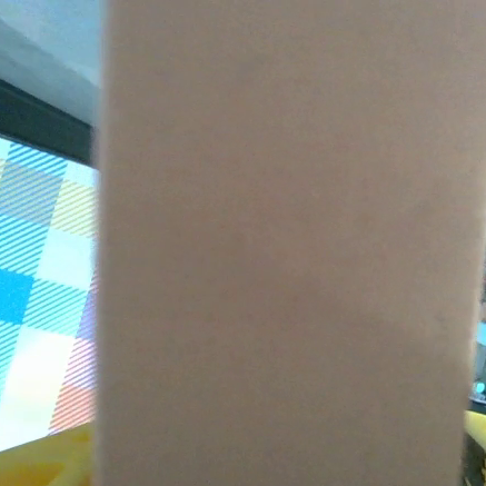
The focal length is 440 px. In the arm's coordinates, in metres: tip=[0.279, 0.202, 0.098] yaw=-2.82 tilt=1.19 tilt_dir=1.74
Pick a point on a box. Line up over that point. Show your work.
Box: pixel (290, 245)
Going straight down, the gripper lands at: (444, 25)
Gap right in the image ≈ -0.015 m
Gap up in the image ≈ 0.038 m (measured in the arm's xy plane; from this camera angle, the point appears below the landing spot)
Image right, in the arm's axes = (cos(yaw), sin(yaw)) = (cos(-2.82), sin(-2.82)) = (-0.949, -0.316)
Image up, in the arm's axes = (-sin(yaw), cos(yaw)) = (0.316, -0.949)
Move = gap right × image right + gap up × image up = -0.015 × (-0.949, -0.316) + 0.038 × (0.316, -0.949) = (0.026, -0.031) m
Target = tip + move = (0.279, 0.202) + (0.026, -0.031) = (0.305, 0.171) m
Distance to move = √(0.026² + (-0.031)²) = 0.040 m
Lined up already (within 0.02 m)? 0.040 ≥ 0.02, so no
